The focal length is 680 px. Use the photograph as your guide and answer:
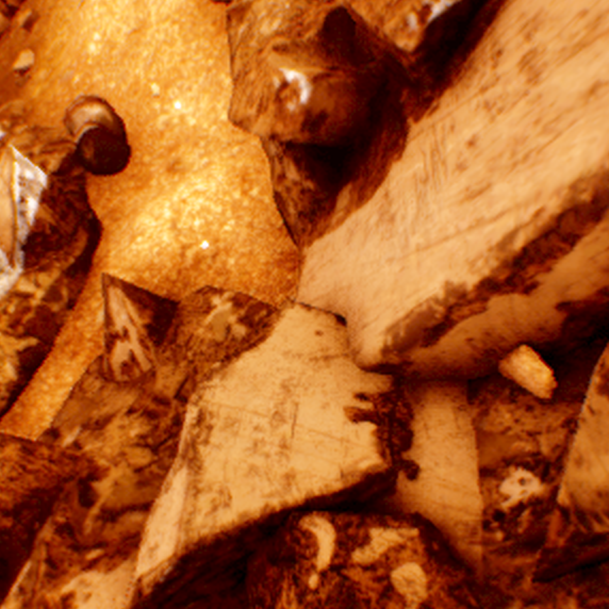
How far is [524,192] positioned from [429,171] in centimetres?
94

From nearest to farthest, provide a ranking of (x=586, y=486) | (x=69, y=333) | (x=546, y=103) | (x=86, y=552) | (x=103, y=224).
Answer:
1. (x=586, y=486)
2. (x=546, y=103)
3. (x=86, y=552)
4. (x=69, y=333)
5. (x=103, y=224)

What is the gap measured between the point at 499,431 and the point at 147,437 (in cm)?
247

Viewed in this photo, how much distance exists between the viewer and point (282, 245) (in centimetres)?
576

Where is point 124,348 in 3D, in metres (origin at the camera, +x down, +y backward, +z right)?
(0.36, -5.25, -1.40)

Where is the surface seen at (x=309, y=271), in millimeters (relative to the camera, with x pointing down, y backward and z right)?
(-221, -4974, 33)

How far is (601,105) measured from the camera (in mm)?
2713

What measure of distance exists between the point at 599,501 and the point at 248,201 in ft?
14.9

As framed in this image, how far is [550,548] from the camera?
228 cm

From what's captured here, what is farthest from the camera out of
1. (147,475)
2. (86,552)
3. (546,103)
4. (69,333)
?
(69,333)

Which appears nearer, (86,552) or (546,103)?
(546,103)

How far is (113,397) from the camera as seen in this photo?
17.3 ft

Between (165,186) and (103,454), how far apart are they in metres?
3.06

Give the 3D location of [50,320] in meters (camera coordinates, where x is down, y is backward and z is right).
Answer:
(0.16, -5.99, -2.26)

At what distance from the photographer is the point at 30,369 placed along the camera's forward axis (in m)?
5.83

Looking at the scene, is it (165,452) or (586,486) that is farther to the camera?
(165,452)

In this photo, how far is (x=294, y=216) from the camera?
537 centimetres

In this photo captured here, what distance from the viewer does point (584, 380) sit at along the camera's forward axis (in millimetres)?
3237

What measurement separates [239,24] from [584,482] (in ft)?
19.3

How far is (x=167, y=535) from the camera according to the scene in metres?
3.28

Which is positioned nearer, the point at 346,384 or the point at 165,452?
the point at 346,384

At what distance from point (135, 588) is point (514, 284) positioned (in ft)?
7.67

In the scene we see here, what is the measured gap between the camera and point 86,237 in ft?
20.7
